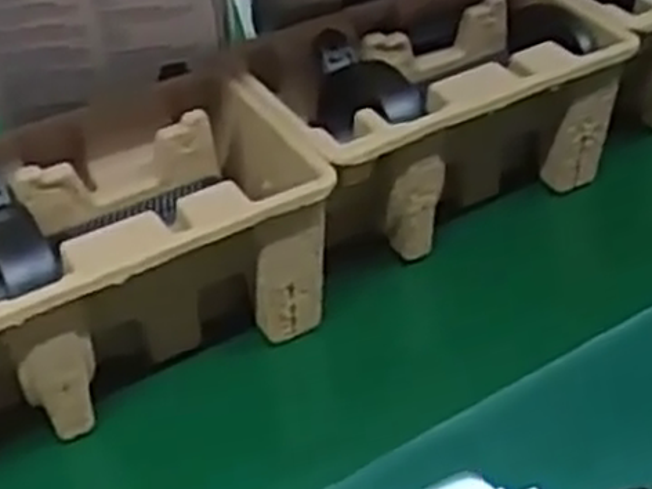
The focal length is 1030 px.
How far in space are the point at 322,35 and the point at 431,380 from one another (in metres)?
0.227

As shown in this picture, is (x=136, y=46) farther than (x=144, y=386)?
Yes

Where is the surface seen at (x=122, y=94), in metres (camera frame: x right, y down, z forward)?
(-0.128, -0.095, 0.656)

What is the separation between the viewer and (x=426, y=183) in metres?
0.599

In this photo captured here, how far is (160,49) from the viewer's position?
646 mm

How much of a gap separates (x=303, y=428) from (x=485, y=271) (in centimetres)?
15.3

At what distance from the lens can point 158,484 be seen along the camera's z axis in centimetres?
58.0

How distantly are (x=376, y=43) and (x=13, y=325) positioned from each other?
0.956 feet

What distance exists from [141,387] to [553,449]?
0.231m

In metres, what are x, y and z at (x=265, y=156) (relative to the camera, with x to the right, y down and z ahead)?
(-0.035, -0.051, 0.605)

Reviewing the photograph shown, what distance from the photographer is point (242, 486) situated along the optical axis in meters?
0.595

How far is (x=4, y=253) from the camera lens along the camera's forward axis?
1.710 feet

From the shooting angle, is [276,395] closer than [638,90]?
Yes

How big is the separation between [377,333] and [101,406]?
0.169 m

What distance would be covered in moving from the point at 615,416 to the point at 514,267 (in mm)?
175

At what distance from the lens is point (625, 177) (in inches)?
29.20

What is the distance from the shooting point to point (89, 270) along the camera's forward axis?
1.598ft

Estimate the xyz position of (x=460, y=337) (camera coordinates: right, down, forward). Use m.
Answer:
(0.084, 0.058, 0.641)

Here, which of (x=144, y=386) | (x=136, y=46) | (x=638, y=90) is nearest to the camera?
(x=144, y=386)

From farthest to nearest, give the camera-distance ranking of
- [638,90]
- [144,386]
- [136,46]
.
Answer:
[638,90], [136,46], [144,386]

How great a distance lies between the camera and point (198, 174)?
1.950ft

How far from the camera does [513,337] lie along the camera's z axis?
0.644m
